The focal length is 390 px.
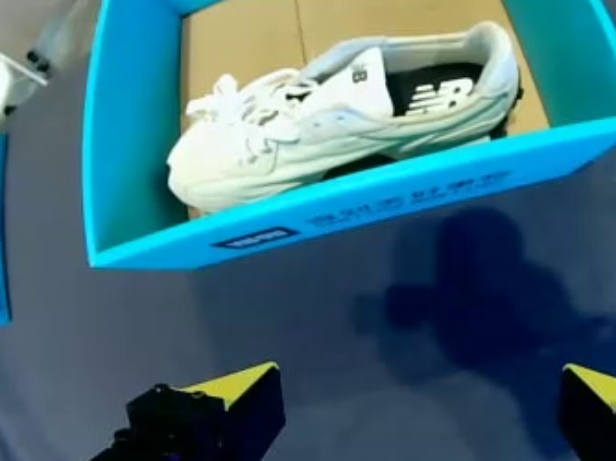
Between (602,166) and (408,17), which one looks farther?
(408,17)

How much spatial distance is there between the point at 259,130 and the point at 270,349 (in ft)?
0.638

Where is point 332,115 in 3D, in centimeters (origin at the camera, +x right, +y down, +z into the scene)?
(1.3, -6.8, 22.3)

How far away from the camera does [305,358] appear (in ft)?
1.106

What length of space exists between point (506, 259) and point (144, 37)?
1.330 ft

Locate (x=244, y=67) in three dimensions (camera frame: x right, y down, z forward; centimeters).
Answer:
(-7.4, -16.5, 37.6)

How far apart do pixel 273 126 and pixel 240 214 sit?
0.074 meters

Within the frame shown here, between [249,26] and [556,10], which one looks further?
[249,26]

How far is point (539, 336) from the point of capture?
28.1 centimetres

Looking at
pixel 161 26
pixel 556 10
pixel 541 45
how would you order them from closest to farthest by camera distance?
pixel 556 10
pixel 541 45
pixel 161 26

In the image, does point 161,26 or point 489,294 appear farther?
point 161,26

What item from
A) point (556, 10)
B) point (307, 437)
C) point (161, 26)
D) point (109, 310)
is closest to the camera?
point (556, 10)

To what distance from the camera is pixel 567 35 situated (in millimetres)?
212

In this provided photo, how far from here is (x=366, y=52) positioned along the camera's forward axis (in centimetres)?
23.7

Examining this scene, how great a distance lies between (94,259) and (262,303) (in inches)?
6.34

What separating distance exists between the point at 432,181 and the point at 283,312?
7.48 inches

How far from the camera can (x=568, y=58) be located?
0.724 ft

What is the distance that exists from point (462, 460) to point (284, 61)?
0.417 metres

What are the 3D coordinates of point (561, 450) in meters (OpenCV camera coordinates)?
(0.220, 0.213, 0.263)

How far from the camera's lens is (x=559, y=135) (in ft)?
0.551

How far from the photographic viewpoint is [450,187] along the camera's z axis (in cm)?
24.2

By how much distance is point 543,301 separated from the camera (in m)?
0.283

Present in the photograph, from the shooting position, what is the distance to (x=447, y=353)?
303 millimetres
